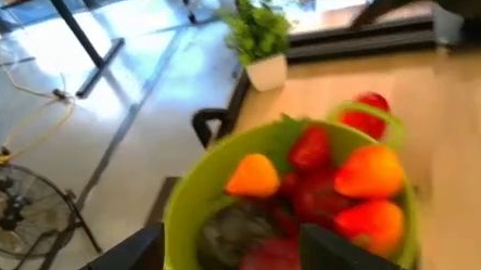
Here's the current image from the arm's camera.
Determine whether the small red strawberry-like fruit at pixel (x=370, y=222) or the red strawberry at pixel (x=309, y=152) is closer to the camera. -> the small red strawberry-like fruit
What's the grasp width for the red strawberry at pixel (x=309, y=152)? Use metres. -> 0.024 meters
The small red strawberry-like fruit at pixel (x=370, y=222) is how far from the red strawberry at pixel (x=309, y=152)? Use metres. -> 0.064 meters
